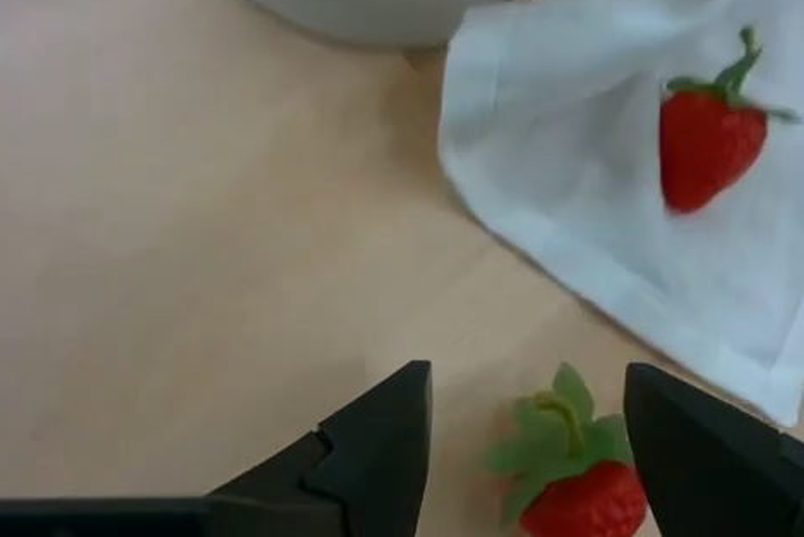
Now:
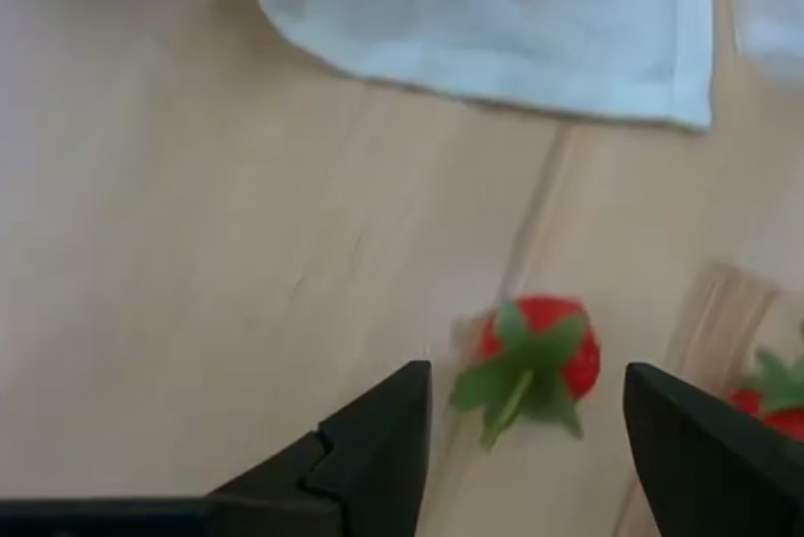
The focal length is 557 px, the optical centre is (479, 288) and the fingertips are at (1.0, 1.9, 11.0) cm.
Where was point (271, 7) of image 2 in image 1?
[446, 134]
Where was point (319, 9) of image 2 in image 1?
[486, 151]
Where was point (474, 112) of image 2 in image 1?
[579, 312]
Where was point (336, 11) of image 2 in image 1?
[500, 158]
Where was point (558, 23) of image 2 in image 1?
[693, 260]
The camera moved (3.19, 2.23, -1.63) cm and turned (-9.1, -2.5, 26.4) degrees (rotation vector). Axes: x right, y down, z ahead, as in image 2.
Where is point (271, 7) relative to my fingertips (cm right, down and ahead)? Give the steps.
In image 1: (446, 134)
Lens distortion: small
Corrected for the turn = (446, 134) rotated by (9.1, 2.5, -26.4) degrees = (379, 65)
Disparity in x = 379 - 271 = 108 px
Pixels from centre = 379 - 479 = -100 px
Depth = (focal length × move right - pixels from centre × move ahead) / disparity = (557 × 3.19 - (-100) × (-1.63)) / 108 = (1776.83 - 163) / 108 = 1613.83 / 108 = 14.9 cm
Right of the camera = (x - centre x) × depth / focal length = (271 - 479) × 14.9 / 557 = -5.6 cm
Down from the camera = (y - centre y) × depth / focal length = (7 - 288) × 14.9 / 557 = -7.5 cm
From the fingertips = (right, down, depth) - fingertips = (-5.6, -7.5, 14.9) - (1.0, 1.9, 11.0) = (-6.6, -9.4, 3.9) cm
Is that point where the fingertips would close? no
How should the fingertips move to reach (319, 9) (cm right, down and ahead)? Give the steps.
In image 1: (486, 151)
Lens distortion: small
Corrected for the turn = (486, 151) rotated by (9.1, 2.5, -26.4) degrees = (425, 62)
Disparity in x = 425 - 319 = 106 px
Pixels from centre = 425 - 479 = -54 px
Depth = (focal length × move right - pixels from centre × move ahead) / disparity = (557 × 3.19 - (-54) × (-1.63)) / 106 = (1776.83 - 88.02) / 106 = 1688.81 / 106 = 15.9 cm
Right of the camera = (x - centre x) × depth / focal length = (319 - 479) × 15.9 / 557 = -4.6 cm
Down from the camera = (y - centre y) × depth / focal length = (9 - 288) × 15.9 / 557 = -8.0 cm
From the fingertips = (right, down, depth) - fingertips = (-4.6, -8.0, 15.9) - (1.0, 1.9, 11.0) = (-5.6, -9.9, 4.9) cm
Is that point where the fingertips would close? no
